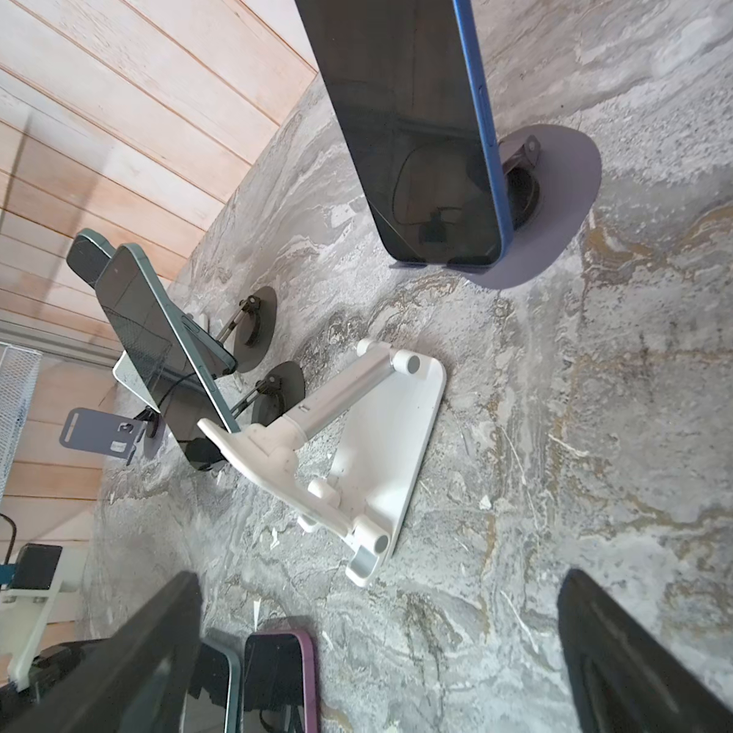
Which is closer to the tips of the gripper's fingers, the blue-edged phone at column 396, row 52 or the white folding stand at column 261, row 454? The white folding stand
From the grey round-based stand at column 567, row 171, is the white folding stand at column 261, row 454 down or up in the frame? Down
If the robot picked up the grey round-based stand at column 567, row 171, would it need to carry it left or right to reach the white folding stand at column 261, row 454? Left
